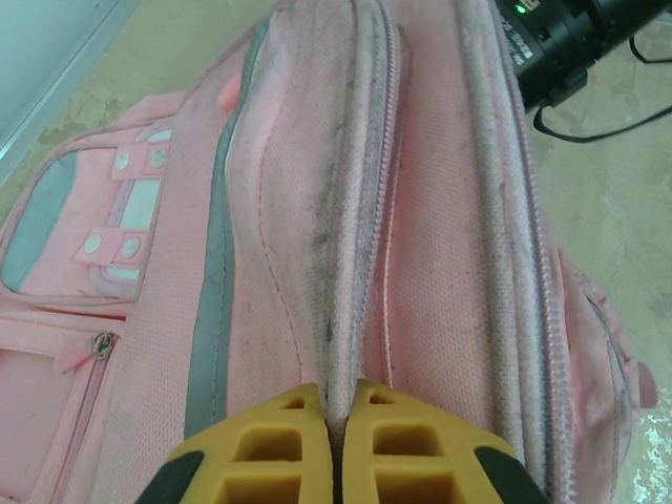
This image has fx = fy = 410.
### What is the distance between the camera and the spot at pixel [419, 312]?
3.4 in

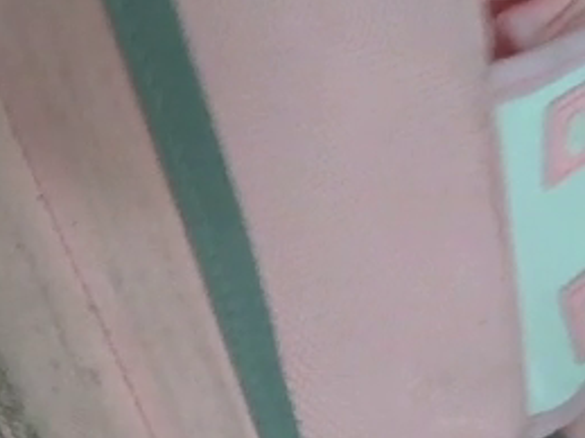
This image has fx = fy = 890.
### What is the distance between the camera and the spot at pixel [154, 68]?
5.5 in

